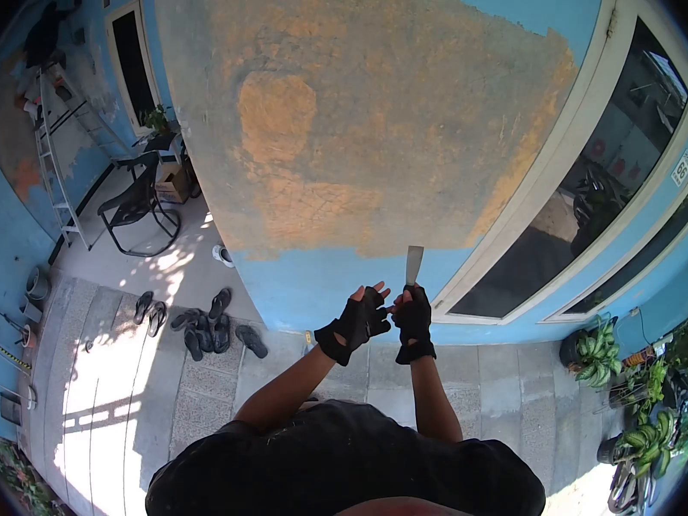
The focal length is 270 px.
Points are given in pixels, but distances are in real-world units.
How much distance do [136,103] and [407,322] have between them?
310.9cm

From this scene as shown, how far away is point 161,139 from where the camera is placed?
1803 mm

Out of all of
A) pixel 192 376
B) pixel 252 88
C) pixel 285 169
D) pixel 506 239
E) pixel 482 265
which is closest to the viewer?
pixel 252 88

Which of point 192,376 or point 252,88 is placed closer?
point 252,88

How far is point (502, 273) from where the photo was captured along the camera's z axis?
1.934 m

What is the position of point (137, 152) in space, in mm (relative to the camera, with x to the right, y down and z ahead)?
(-1956, -997, 1793)

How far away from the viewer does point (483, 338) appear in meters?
1.563

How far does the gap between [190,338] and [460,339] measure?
176.0 cm

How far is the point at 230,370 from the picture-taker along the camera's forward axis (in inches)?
56.79

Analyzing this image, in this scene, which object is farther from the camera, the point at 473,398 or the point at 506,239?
the point at 473,398

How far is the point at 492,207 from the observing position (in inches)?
24.37

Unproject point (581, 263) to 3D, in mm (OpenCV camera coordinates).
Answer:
(968, 24, 750)

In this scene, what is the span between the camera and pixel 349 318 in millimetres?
511

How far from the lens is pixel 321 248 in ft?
2.788

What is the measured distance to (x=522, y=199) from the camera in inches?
22.72

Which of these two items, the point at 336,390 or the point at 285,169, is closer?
the point at 285,169

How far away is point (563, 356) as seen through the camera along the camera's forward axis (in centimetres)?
159.4

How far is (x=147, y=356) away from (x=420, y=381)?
180.2 centimetres

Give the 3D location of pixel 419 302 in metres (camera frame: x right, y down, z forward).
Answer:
(0.163, 0.096, 0.553)

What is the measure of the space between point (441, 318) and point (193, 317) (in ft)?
5.066

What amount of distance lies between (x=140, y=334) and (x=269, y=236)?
1513mm

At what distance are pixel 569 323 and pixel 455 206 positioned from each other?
166.2cm

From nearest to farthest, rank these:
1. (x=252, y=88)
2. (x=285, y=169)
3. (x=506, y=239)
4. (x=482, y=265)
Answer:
(x=252, y=88) < (x=285, y=169) < (x=506, y=239) < (x=482, y=265)
